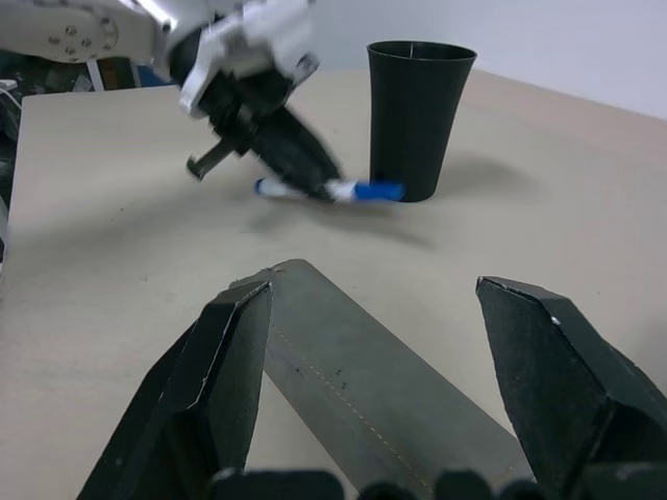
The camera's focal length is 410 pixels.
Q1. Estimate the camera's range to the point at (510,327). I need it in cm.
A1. 8.2cm.

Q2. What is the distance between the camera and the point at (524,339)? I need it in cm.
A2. Close to 7.5cm.

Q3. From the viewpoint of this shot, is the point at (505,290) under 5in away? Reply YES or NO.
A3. YES.

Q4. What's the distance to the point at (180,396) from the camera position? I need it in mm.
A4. Approximately 58mm.

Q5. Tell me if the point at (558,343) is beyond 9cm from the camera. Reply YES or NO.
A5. NO.

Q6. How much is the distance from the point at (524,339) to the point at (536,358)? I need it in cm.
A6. It's about 0.5cm.

